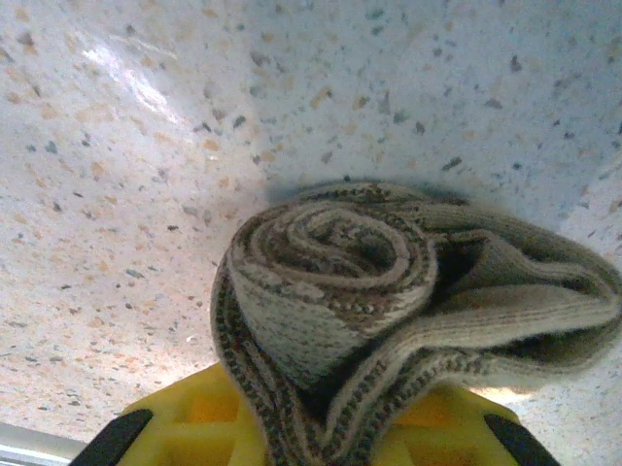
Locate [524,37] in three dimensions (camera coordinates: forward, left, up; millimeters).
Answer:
(66, -38, 34)

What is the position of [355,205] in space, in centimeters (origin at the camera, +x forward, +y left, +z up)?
(8.0, -0.9, 0.6)

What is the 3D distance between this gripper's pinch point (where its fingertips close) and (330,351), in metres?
0.04

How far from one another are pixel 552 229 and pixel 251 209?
3.03 inches

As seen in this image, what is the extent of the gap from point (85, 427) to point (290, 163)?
0.15 metres

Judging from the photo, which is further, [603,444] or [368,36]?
[603,444]

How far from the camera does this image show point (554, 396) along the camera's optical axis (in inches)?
6.44

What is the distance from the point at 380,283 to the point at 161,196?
0.05 m

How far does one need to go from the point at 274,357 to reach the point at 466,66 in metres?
0.06

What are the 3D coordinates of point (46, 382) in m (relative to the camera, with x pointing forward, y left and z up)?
(0.130, 0.092, -0.052)

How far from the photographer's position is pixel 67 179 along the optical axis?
7.8 cm

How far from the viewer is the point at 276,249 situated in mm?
71

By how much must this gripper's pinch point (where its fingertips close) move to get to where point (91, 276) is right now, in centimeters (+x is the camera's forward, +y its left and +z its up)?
(0.5, 5.8, 2.3)

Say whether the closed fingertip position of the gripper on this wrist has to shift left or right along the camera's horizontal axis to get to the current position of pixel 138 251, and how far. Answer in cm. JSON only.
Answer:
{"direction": "left", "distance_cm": 4.4}

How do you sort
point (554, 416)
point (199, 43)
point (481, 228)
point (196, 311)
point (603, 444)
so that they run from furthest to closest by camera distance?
1. point (603, 444)
2. point (554, 416)
3. point (196, 311)
4. point (481, 228)
5. point (199, 43)

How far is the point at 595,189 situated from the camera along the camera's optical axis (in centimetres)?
8.9

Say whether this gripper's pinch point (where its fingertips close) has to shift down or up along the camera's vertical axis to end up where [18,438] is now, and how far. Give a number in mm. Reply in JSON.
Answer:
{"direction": "down", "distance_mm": 52}

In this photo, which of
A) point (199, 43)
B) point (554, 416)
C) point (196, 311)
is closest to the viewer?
point (199, 43)

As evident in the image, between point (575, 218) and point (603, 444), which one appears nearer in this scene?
point (575, 218)

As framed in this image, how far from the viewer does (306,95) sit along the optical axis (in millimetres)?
70

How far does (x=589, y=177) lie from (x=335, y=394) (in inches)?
3.00

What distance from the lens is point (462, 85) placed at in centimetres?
7.1

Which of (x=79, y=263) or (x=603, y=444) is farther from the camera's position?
(x=603, y=444)

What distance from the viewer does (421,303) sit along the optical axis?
2.54 inches

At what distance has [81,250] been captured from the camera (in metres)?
0.09

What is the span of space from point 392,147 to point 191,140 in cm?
4.1

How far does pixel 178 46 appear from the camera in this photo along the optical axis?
0.06m
